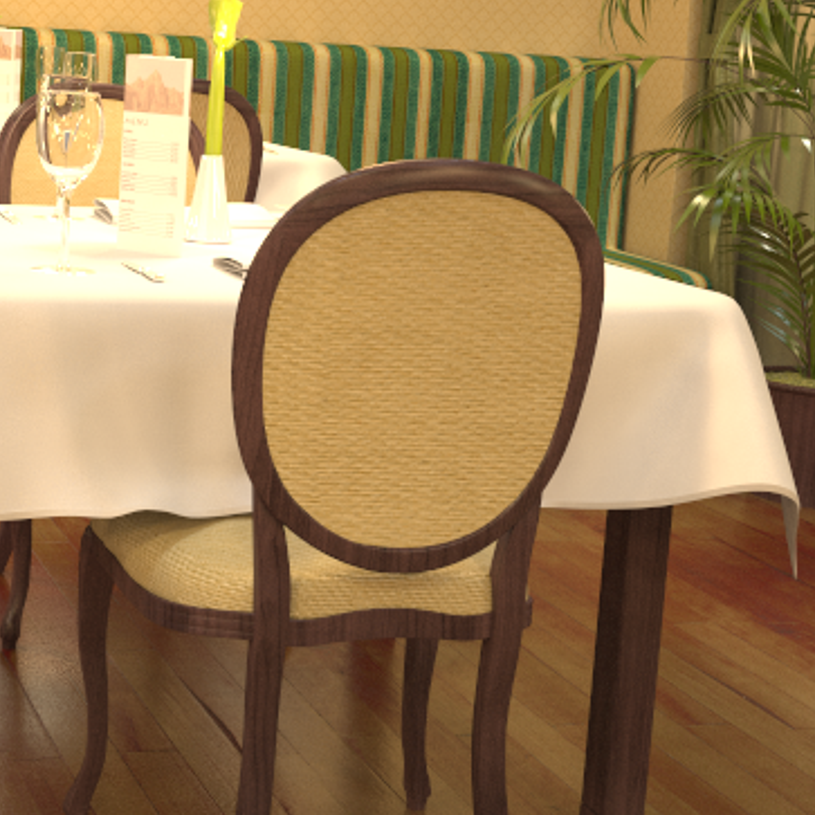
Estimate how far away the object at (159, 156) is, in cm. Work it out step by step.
Edge pixels: (160, 56), (150, 254)
Real size ≈ 28.1 cm
Size in the image = √((160 - 150)² + (254 - 56)²) = 198 px
Focal length ≈ 1990 px
Distance from the camera = focal length · real size / size in the image = 1990 · 28.1 / 198 = 282.4 cm
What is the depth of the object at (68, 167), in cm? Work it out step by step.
Edge pixels: (44, 79), (69, 273)
Real size ≈ 25.1 cm
Size in the image = √((69 - 44)² + (273 - 79)²) = 196 px
Distance from the camera = focal length · real size / size in the image = 1990 · 25.1 / 196 = 254.8 cm
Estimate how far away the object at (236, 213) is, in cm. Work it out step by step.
Edge pixels: (92, 209), (279, 216)
Real size ≈ 30.4 cm
Size in the image = √((279 - 92)² + (216 - 209)²) = 187 px
Distance from the camera = focal length · real size / size in the image = 1990 · 30.4 / 187 = 323.5 cm
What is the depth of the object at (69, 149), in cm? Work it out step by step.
Edge pixels: (50, 72), (67, 222)
Real size ≈ 24.0 cm
Size in the image = √((67 - 50)² + (222 - 72)²) = 151 px
Distance from the camera = focal length · real size / size in the image = 1990 · 24.0 / 151 = 316.3 cm
